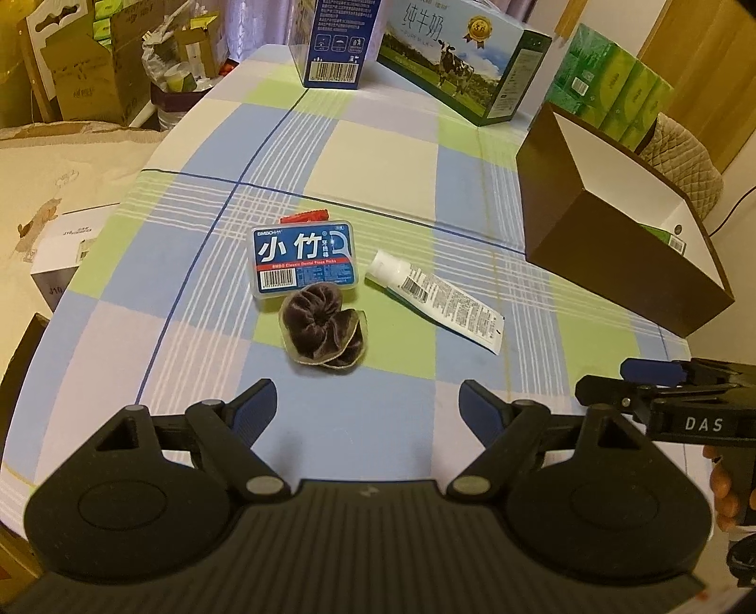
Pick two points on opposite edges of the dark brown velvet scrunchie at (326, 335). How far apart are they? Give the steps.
Real size ≈ 6.1 cm
Edges: (322, 283), (322, 365)
Size in pixels = 365 − 283 = 82 px
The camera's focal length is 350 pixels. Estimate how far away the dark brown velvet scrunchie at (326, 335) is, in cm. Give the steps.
Distance = focal length × real size / size in pixels = 350 × 6.1 / 82 = 26.0 cm
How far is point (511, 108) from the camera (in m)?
0.553
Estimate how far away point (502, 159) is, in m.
0.497
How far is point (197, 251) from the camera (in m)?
0.292
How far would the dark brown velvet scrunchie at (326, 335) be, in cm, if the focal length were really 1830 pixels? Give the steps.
Distance = focal length × real size / size in pixels = 1830 × 6.1 / 82 = 136.1 cm
